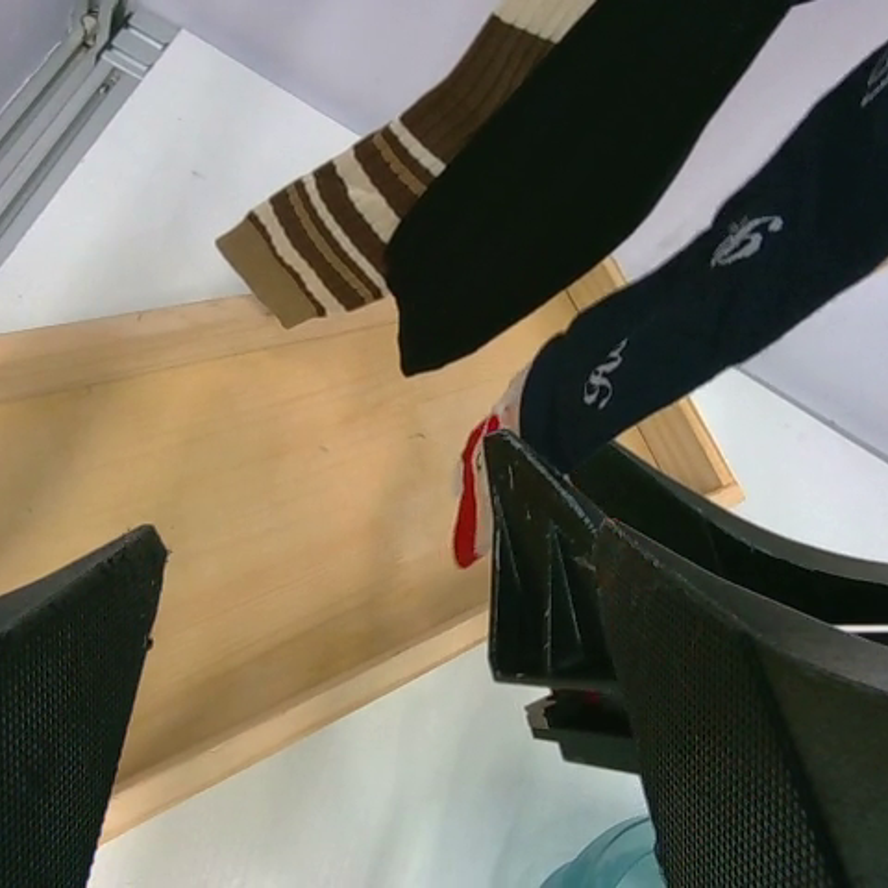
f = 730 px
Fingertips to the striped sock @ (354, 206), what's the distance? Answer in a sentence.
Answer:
I estimate 23.5 centimetres.
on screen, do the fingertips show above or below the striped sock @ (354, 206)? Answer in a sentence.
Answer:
In the image, the fingertips are below the striped sock @ (354, 206).
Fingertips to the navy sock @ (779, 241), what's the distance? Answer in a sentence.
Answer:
I estimate 12.5 centimetres.
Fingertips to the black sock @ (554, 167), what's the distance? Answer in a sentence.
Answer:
I estimate 17.1 centimetres.
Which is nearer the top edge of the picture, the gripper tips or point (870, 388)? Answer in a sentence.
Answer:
Point (870, 388) is nearer the top of the picture than the gripper tips.
